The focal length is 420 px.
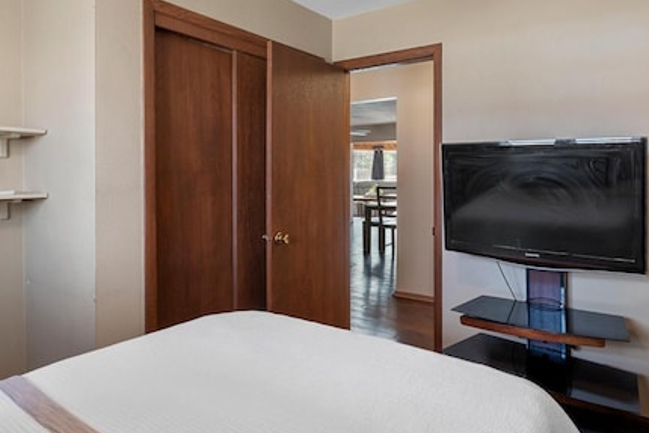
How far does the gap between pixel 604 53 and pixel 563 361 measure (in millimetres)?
1647

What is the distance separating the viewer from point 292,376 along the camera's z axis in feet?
3.93

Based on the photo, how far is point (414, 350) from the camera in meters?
1.32

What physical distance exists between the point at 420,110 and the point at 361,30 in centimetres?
151

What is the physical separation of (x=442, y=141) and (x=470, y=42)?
0.64m

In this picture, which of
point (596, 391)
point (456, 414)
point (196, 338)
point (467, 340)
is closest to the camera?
point (456, 414)

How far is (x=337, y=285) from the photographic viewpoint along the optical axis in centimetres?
313

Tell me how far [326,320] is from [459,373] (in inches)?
76.5

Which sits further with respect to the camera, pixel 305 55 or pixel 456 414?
pixel 305 55

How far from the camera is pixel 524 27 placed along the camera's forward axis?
88.6 inches

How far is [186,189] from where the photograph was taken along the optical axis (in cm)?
242

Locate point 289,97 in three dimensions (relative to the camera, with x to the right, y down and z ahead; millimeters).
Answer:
(-215, -772, 2692)

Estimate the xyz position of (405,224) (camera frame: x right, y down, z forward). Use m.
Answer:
(0.90, 0.07, 4.53)

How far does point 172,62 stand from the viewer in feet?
7.61

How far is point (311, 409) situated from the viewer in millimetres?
1030

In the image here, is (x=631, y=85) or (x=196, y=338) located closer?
(x=196, y=338)

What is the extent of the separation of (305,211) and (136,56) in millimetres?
1315

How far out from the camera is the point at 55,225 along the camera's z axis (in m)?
2.24

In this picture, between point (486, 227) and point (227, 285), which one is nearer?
point (486, 227)

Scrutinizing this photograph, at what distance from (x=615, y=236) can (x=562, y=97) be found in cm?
84

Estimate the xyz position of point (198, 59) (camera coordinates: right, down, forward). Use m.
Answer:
(-0.69, -0.89, 2.42)

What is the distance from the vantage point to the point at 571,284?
2170 millimetres

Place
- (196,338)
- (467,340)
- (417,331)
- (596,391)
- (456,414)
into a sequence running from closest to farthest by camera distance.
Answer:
1. (456,414)
2. (196,338)
3. (596,391)
4. (467,340)
5. (417,331)
